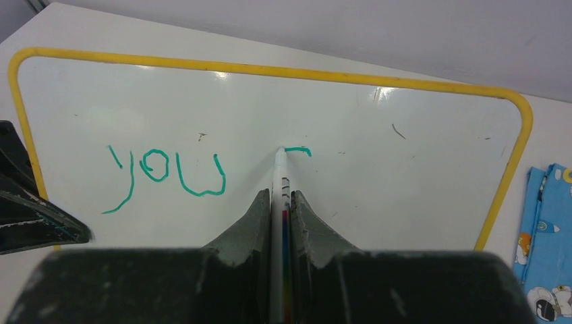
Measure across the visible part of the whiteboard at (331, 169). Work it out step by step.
True span: about 34.0 cm
Edge pixels: (27, 144), (498, 183)
Span in pixels = sqrt((498 - 27)^2 + (183 - 144)^2) = 473 px
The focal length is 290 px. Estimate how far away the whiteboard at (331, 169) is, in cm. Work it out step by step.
Depth = focal length * true span / span in pixels = 290 * 34.0 / 473 = 20.8 cm
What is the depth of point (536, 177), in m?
0.411
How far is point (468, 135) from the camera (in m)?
0.189
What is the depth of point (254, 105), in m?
0.193
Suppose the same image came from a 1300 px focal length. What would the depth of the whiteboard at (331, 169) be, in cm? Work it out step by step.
Depth = focal length * true span / span in pixels = 1300 * 34.0 / 473 = 93.4 cm
